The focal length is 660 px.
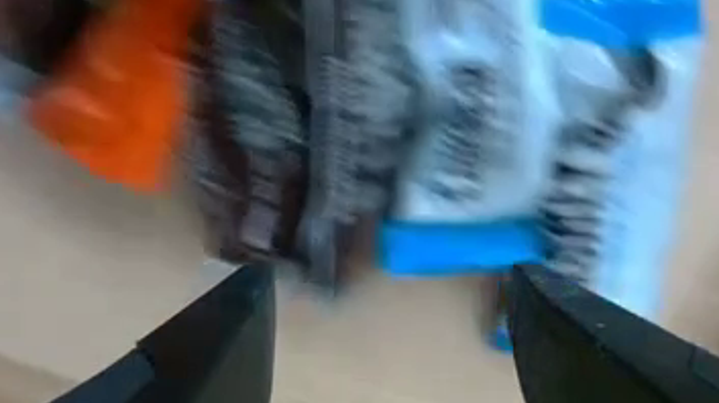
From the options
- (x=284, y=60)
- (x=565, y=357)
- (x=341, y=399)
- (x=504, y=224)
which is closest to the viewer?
(x=565, y=357)

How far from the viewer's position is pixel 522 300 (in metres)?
0.098

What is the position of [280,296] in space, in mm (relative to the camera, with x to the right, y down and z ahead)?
(-19, 22, 158)

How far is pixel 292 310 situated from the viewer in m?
0.159

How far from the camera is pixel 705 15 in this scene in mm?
144

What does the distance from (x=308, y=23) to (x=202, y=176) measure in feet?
0.122

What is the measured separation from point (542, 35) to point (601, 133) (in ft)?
0.075

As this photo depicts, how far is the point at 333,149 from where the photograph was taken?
0.124m

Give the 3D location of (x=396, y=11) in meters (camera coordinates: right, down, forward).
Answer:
(0.007, -0.036, 0.123)

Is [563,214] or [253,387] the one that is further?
[563,214]

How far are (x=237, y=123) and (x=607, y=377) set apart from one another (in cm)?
8.0

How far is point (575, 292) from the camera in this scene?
92 millimetres

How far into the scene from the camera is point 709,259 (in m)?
0.164

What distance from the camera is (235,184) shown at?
13.0cm

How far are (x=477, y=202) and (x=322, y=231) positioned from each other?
0.033 metres

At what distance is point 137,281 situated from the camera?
153 millimetres

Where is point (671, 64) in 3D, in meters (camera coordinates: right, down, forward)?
(0.061, -0.027, 0.129)

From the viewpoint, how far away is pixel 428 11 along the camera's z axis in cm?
12.3

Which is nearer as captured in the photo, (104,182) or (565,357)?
(565,357)

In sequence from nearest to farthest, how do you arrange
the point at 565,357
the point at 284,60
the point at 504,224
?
the point at 565,357
the point at 284,60
the point at 504,224

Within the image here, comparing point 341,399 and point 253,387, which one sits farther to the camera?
point 341,399

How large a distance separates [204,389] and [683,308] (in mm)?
140
